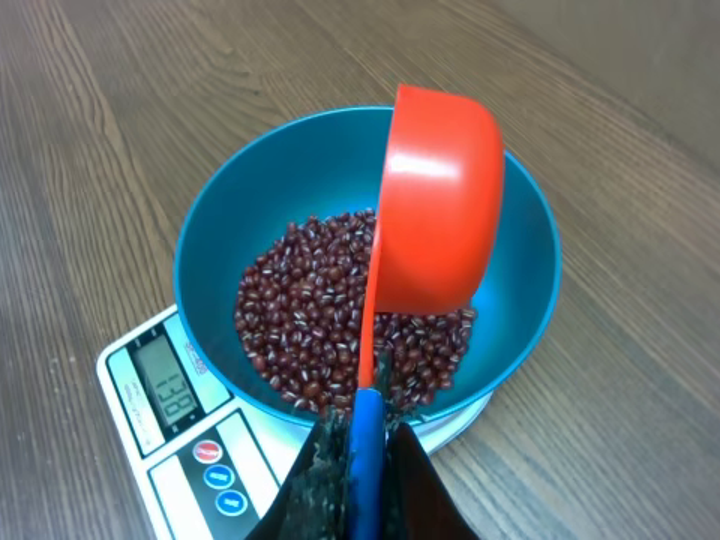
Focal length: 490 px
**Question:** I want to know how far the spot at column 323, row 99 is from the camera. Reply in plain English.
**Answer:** It's about 16.5 inches away.

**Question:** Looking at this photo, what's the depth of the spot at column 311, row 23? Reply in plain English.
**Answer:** It's roughly 18.9 inches from the lens.

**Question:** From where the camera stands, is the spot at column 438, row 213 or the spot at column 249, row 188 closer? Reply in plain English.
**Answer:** That would be the spot at column 438, row 213.

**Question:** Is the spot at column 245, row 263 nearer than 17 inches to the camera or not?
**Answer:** Yes

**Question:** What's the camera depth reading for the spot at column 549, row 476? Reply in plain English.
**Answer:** Roughly 9.9 inches from the viewpoint.

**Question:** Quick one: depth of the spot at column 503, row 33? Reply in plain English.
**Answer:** Its depth is about 18.0 inches.

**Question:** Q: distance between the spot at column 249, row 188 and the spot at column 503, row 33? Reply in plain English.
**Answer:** I'd say 13.2 inches.

